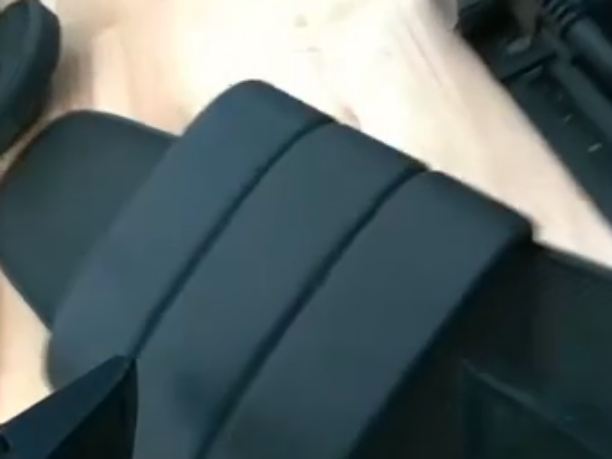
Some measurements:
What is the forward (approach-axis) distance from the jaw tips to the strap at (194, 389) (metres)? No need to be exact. The strap at (194, 389): 0.02 metres.
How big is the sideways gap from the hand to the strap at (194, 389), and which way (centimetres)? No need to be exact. 2 centimetres to the left, roughly.
